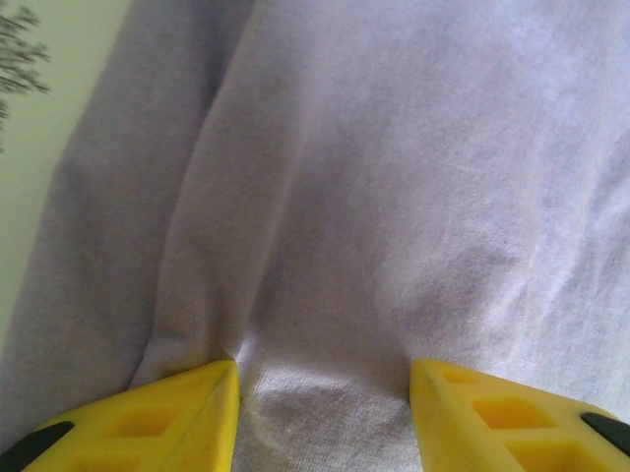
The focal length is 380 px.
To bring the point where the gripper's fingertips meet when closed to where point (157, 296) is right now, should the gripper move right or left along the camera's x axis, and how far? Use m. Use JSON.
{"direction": "left", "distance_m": 0.038}

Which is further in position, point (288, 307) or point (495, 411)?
point (288, 307)

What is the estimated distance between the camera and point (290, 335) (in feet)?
0.30

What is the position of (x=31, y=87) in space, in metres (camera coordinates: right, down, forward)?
(-0.055, -0.029, 0.073)

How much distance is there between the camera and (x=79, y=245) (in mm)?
82

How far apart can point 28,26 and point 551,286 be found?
15.0cm

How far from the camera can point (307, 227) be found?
0.10 metres

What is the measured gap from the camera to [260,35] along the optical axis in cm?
8.9

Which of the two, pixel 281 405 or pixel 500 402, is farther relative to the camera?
pixel 281 405

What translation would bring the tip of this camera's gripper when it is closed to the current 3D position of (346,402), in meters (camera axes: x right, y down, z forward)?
(0.005, 0.007, 0.002)

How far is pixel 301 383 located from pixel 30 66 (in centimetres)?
8.7

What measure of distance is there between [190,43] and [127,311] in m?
0.06

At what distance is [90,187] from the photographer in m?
0.08

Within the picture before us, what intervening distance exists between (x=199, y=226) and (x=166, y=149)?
1.9cm

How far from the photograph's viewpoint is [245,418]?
9.1 cm

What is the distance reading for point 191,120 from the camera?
8.8 centimetres

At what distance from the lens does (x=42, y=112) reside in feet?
0.25

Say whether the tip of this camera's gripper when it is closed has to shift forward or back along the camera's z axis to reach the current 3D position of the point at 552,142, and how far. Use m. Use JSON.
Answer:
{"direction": "forward", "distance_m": 0.026}

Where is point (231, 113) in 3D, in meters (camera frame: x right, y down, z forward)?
(-0.020, -0.028, 0.087)

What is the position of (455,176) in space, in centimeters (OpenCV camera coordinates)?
(3.7, -1.6, 10.5)

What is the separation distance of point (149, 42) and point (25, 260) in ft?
0.17

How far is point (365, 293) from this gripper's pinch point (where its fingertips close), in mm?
23

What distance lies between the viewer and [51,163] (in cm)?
7.7

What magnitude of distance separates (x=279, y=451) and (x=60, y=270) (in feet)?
0.21
